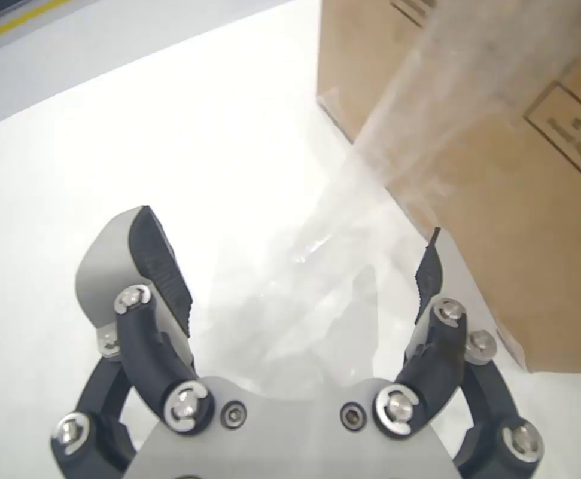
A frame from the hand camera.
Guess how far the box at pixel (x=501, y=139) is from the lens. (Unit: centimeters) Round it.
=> 10 centimeters
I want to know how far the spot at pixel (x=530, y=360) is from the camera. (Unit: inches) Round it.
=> 6 inches
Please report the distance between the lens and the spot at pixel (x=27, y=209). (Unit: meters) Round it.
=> 0.20 meters
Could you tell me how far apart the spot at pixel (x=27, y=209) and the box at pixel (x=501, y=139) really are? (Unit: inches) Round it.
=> 12 inches
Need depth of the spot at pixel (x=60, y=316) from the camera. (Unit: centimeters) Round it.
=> 18 centimeters
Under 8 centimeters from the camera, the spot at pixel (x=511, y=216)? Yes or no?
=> no
